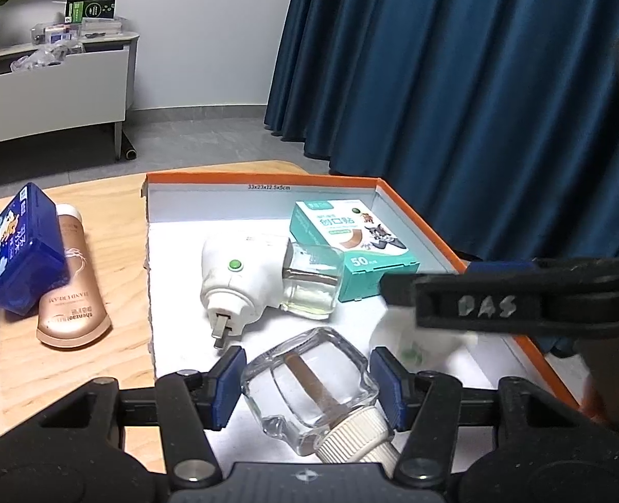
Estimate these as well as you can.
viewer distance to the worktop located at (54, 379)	18.2 cm
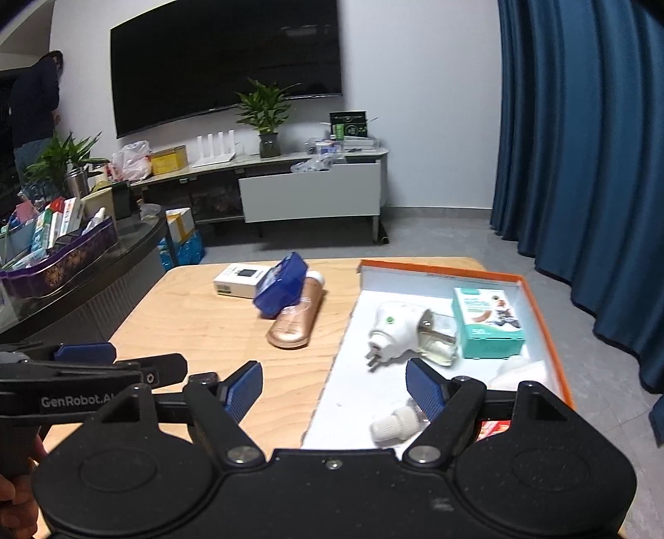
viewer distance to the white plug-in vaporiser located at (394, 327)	30.0 cm
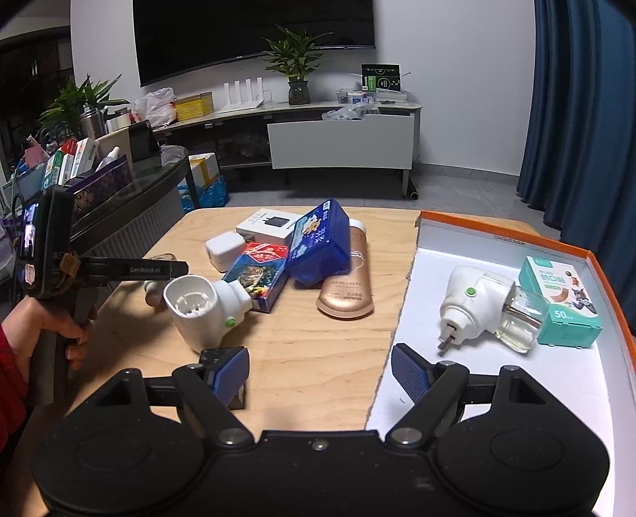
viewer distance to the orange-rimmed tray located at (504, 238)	28.7 cm
